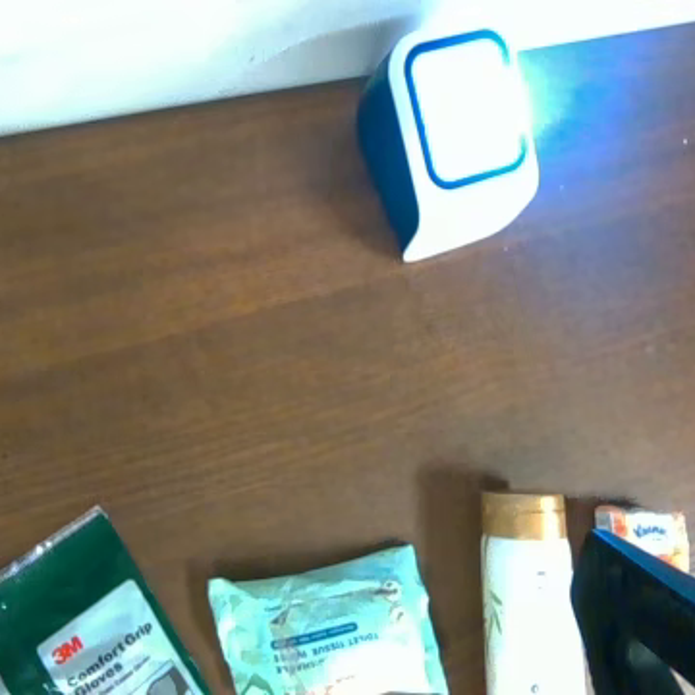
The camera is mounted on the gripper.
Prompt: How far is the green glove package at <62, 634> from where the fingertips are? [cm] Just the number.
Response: 28.8

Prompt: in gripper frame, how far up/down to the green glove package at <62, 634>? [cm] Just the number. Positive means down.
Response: 21.2

